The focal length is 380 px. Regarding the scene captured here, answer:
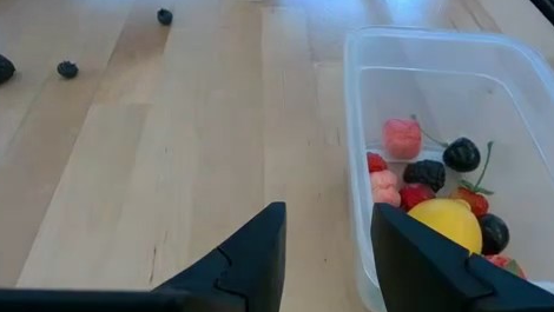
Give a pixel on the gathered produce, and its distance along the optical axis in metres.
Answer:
[434,187], 0.266 metres

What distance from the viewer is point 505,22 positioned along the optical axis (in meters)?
0.428

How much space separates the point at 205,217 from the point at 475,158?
20.0 centimetres

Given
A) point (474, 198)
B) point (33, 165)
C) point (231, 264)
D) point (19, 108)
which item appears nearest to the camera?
point (231, 264)

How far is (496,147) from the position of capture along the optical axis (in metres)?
0.291

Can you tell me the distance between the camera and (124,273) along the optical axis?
23.2 cm

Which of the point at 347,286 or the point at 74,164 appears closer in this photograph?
the point at 347,286

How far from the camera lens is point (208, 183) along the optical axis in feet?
0.909

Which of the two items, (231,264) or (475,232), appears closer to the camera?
(231,264)

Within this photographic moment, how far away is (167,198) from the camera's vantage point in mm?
268

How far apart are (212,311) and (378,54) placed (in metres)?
0.251

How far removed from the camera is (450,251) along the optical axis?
0.239ft

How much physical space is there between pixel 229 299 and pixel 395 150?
25.7 centimetres

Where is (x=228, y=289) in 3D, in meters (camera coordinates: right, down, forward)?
(-0.008, 0.021, 0.061)

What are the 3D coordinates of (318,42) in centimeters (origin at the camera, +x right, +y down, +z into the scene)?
(4.4, -11.8, 39.6)

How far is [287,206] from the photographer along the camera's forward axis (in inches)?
10.48

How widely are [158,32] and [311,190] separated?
0.248 m

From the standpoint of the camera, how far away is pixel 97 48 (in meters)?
0.380
